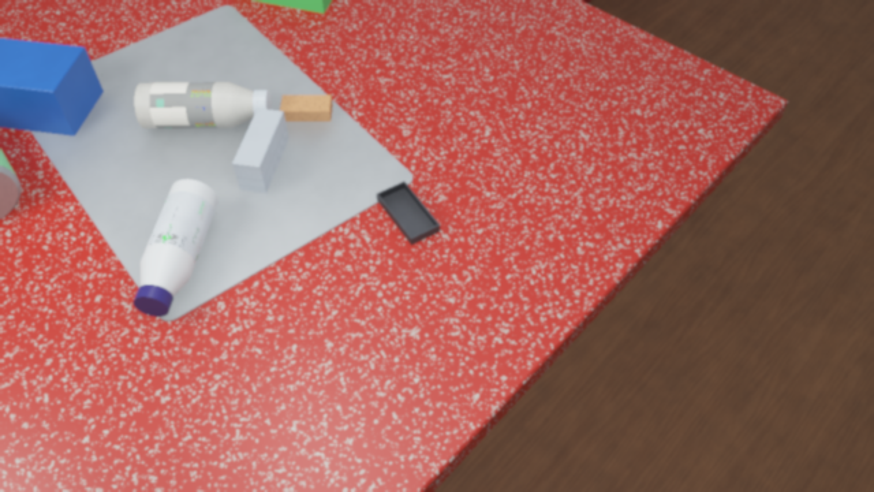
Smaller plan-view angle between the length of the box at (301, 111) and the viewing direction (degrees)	90
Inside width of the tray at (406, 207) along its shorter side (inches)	1.1
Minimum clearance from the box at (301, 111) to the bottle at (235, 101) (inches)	0.4
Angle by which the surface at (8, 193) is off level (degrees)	90
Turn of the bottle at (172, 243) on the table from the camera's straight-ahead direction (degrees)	6
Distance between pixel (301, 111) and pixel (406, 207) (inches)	6.5
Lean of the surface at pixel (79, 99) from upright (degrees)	0
